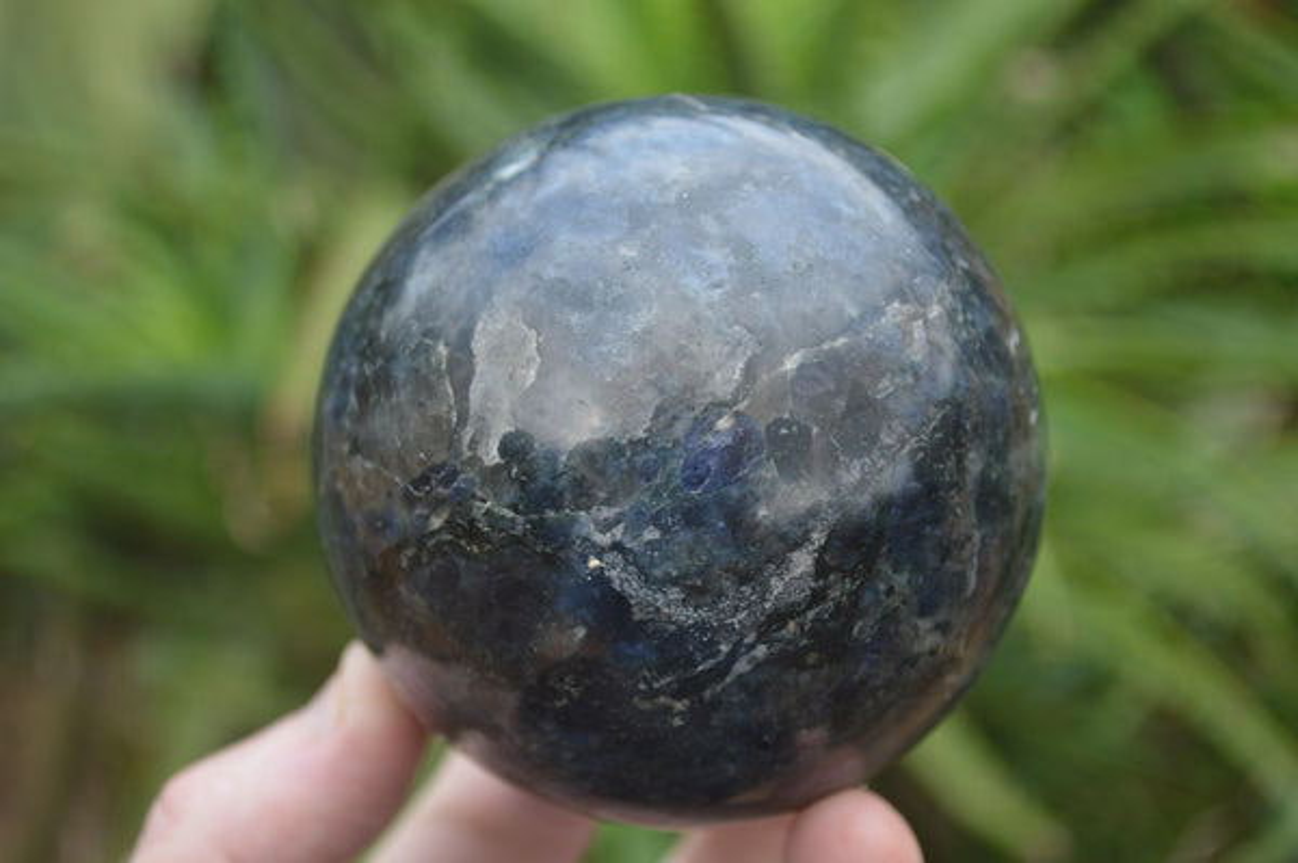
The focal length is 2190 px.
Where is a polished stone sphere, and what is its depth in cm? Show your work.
Location: (678, 459)
Edges: (321, 427), (1041, 492)
Span in pixels = √((1041 - 321)² + (492 - 427)²) = 723 px
True span ≈ 8.5 cm
Depth = focal length × true span / span in pixels = 2190 × 8.5 / 723 = 25.7 cm
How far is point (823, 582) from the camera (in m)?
0.254
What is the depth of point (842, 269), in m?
0.257
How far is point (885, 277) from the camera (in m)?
0.260
